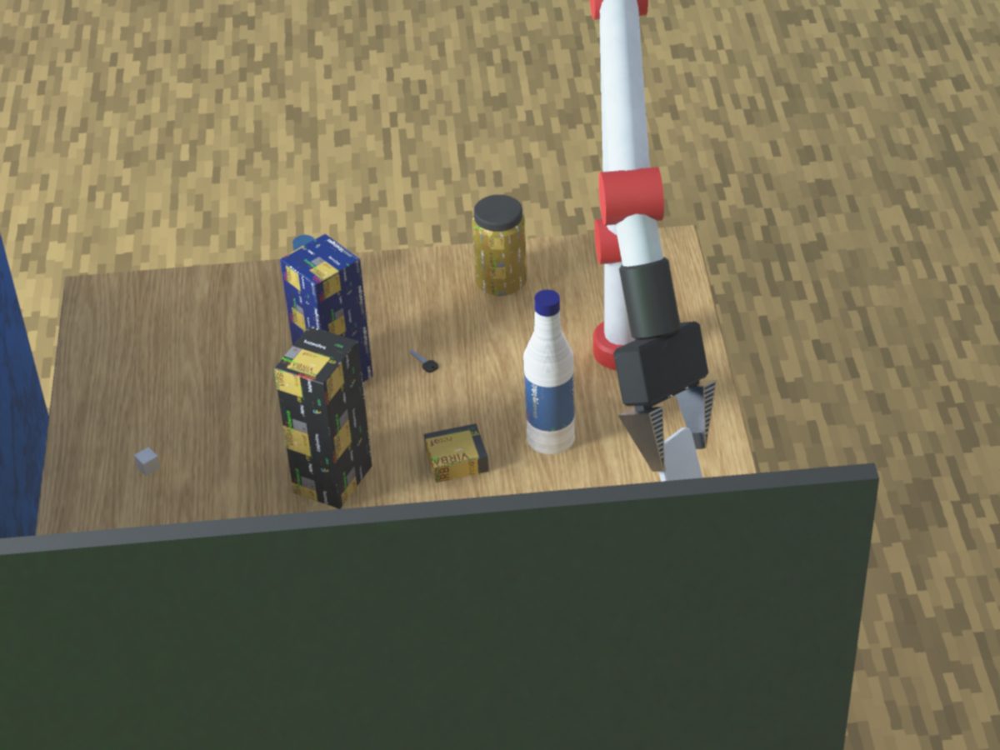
[request] How far apart are the cube near (147,462) and the key near (426,363) in real space, point to point, in meters? No need to be exact.
[reply] About 0.4 m, straight-line.
[request] How far does the cube near (147,462) lie from the point of view of this shot, in meters? No need to be exact.
[reply] Estimated at 2.5 m.
[request] Estimate how far from the lens the spot at pixel (688,387) is. I need it in meters. No need to be exact.
[reply] 2.2 m or so.
